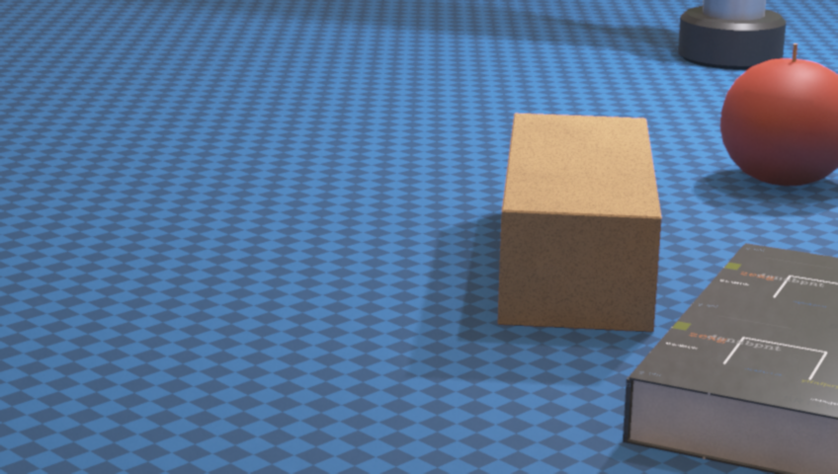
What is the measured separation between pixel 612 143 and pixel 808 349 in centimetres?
21.2

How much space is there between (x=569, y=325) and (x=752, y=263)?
8.9 cm

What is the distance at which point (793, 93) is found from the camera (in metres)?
0.959

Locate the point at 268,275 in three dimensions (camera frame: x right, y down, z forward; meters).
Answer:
(-0.074, 0.019, 0.840)

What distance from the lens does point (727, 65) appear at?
1271mm

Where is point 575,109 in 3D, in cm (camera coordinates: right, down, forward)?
(10.6, -8.7, 115.7)

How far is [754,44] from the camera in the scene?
126.6cm

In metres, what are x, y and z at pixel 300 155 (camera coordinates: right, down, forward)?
(-0.072, -0.050, 1.039)

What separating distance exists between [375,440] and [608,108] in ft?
1.777

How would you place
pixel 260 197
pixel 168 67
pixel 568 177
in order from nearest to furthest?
pixel 568 177 → pixel 260 197 → pixel 168 67

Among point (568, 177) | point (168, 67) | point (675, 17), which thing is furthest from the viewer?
point (675, 17)

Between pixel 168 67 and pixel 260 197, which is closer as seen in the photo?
pixel 260 197

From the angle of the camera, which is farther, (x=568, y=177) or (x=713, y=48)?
(x=713, y=48)

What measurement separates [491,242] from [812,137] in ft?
0.663

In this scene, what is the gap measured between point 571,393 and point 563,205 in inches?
3.91

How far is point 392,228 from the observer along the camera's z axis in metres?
0.911

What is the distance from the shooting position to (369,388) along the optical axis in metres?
0.714

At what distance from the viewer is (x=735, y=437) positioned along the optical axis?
65.1cm

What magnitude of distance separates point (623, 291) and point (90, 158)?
0.390m

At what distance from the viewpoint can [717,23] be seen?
126.7 centimetres

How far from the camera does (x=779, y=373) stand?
66.6 centimetres

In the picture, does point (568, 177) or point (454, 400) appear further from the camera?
point (568, 177)

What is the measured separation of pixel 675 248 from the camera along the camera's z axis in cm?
88.9
